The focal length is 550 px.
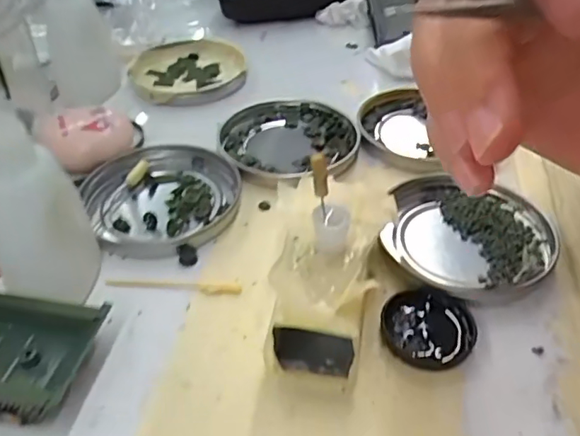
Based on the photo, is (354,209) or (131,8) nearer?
(354,209)

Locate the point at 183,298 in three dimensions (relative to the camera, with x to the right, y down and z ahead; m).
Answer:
(-0.045, 0.034, 0.231)

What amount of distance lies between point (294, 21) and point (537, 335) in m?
0.335

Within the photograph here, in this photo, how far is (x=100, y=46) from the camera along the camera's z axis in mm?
358

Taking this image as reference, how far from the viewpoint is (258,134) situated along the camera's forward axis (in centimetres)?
32.7

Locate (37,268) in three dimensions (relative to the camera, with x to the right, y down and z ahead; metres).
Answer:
(-0.097, 0.019, 0.211)

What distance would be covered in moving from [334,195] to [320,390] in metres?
0.078

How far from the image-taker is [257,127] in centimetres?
33.2

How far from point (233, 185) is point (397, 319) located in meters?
0.117

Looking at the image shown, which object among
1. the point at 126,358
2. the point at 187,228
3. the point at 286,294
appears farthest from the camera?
the point at 187,228

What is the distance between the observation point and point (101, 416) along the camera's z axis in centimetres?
19.3

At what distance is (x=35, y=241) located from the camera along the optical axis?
0.690ft

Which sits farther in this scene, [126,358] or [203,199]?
[203,199]

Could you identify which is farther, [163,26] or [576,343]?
[163,26]

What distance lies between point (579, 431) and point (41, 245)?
206 mm

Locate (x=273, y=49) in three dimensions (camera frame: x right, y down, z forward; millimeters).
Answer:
(-13, -130, 423)

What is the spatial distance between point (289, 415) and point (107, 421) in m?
0.064

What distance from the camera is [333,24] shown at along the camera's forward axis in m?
0.449

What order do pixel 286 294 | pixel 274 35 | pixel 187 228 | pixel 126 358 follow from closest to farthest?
pixel 286 294 → pixel 126 358 → pixel 187 228 → pixel 274 35

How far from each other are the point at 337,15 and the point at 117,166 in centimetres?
24.5

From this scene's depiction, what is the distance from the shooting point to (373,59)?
39.5cm

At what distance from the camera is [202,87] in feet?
1.215

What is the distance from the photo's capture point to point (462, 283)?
235 millimetres
